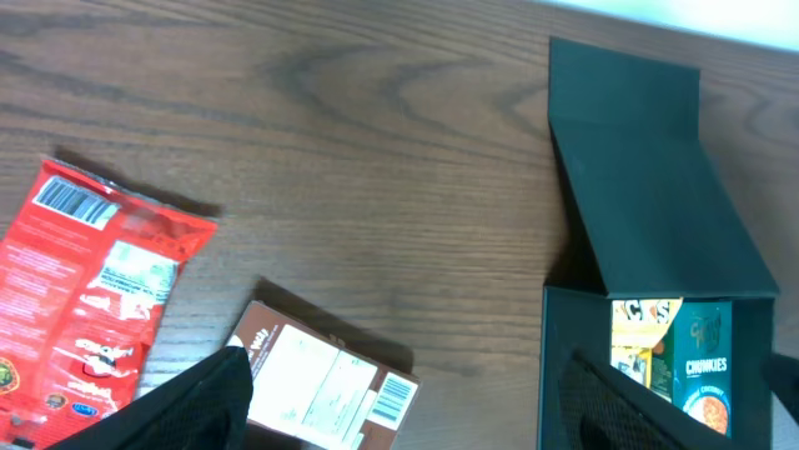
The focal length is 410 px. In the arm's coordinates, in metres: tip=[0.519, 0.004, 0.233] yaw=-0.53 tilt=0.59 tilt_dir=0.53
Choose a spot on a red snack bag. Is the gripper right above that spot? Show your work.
Red snack bag: pixel (98, 248)
Spot straight below the gripper: (306, 280)
Error right in the picture ≈ -0.132 m
Error up in the picture ≈ 0.024 m
Picture right, in the arm's axes = (cos(yaw), sin(yaw)) = (cos(-0.53), sin(-0.53)) = (0.863, -0.506)
Picture up, in the arm's axes = (-sin(yaw), cos(yaw)) = (0.506, 0.863)
Move = error right × picture right + error up × picture up = -0.132 × (0.863, -0.506) + 0.024 × (0.506, 0.863) = (-0.102, 0.088) m
Target = tip + move = (0.519, 0.004) + (-0.102, 0.088) = (0.417, 0.092) m
Distance to move = √((-0.102)² + 0.088²) = 0.135 m
Lined up (within 0.02 m)? 0.135 ≥ 0.02, so no
